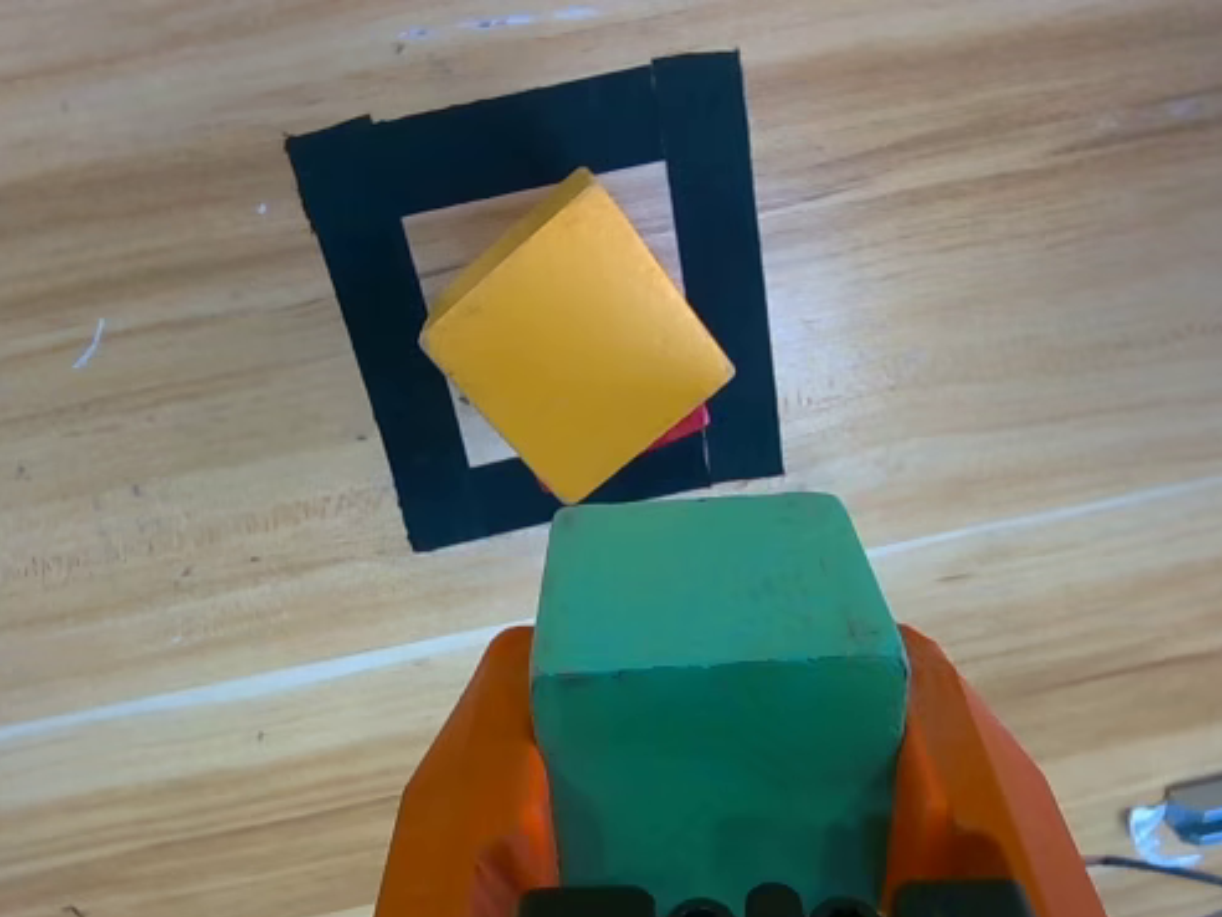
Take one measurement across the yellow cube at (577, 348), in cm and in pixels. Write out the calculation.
Real size ≈ 3.8 cm
Edge pixels: (488, 420), (666, 277)
Size in pixels = √((666 − 488)² + (420 − 277)²) = 228 px
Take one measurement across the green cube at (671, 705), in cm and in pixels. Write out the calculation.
Real size ≈ 4.3 cm
Edge pixels: (535, 711), (910, 697)
Size in pixels = √((910 − 535)² + (711 − 697)²) = 375 px
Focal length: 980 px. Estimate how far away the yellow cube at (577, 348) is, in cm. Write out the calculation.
Depth = focal length × real size ÷ size in pixels = 980 × 3.8 ÷ 228 = 16.3 cm
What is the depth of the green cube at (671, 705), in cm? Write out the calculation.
Depth = focal length × real size ÷ size in pixels = 980 × 4.3 ÷ 375 = 11.2 cm
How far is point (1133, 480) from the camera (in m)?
0.278
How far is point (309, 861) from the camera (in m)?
0.308
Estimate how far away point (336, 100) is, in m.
0.212
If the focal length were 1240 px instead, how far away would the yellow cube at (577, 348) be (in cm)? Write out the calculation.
Depth = focal length × real size ÷ size in pixels = 1240 × 3.8 ÷ 228 = 20.7 cm
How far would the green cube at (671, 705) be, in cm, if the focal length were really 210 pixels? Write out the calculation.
Depth = focal length × real size ÷ size in pixels = 210 × 4.3 ÷ 375 = 2.4 cm
